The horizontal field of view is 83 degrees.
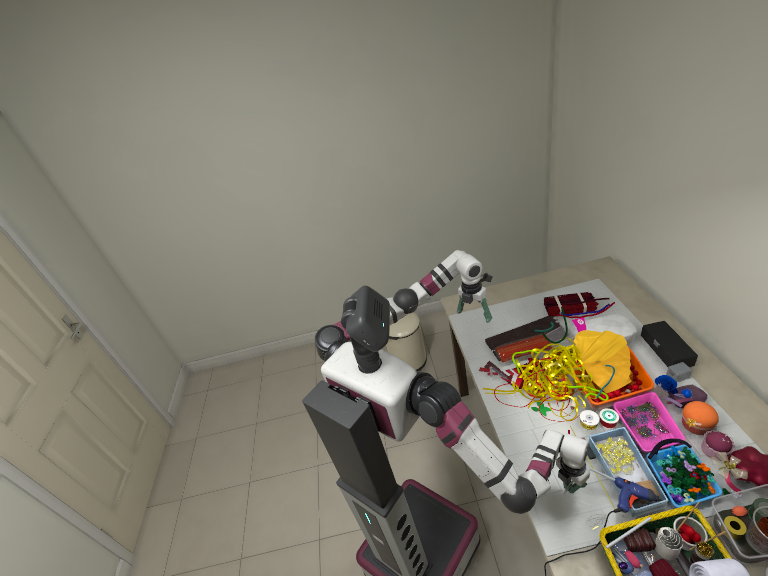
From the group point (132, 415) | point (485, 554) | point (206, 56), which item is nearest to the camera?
point (485, 554)

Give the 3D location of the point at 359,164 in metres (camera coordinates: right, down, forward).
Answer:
(-0.144, -0.727, 2.539)

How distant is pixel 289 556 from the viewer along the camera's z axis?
2.112 meters

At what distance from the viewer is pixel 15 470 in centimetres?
173.1

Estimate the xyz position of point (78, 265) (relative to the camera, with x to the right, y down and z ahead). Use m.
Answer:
(-1.700, -0.125, 2.401)

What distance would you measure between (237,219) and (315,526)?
69.96 inches

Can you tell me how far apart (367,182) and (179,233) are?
3.900 feet

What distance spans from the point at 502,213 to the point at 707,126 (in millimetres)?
1447

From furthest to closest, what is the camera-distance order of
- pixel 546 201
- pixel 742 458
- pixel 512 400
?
pixel 546 201
pixel 512 400
pixel 742 458

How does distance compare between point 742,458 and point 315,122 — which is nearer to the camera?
point 742,458

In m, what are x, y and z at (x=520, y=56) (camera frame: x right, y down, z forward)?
(0.733, -1.243, 2.316)

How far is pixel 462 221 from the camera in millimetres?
2866

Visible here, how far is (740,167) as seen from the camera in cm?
137.4

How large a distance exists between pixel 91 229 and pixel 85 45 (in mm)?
1002

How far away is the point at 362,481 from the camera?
127.7 cm

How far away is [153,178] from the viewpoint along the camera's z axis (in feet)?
7.937

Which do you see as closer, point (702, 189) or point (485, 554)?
point (702, 189)

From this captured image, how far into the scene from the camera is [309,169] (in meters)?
2.515

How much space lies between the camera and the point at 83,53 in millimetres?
2036

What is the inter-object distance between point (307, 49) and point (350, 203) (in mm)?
864

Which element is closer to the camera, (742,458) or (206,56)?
(742,458)

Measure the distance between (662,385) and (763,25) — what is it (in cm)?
111.8

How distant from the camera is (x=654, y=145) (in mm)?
1738
